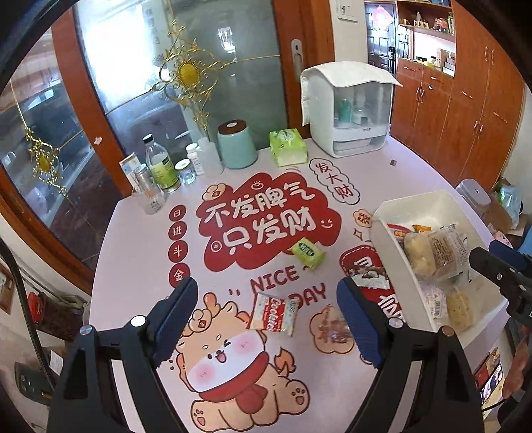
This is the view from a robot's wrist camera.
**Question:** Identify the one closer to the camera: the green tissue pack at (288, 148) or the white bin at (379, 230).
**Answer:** That's the white bin.

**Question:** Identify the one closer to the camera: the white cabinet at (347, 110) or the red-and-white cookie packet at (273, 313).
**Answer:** That's the red-and-white cookie packet.

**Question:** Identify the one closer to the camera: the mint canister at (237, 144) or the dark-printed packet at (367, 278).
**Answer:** That's the dark-printed packet.

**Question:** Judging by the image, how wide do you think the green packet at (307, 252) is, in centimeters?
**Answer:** My estimate is 4.5 cm.

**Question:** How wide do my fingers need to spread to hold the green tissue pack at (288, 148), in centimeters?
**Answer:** 10.7 cm or so.

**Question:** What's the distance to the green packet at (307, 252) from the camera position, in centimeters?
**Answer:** The green packet at (307, 252) sits about 39.2 cm away.

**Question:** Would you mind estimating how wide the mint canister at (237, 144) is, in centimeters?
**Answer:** That'd be about 10.4 cm.

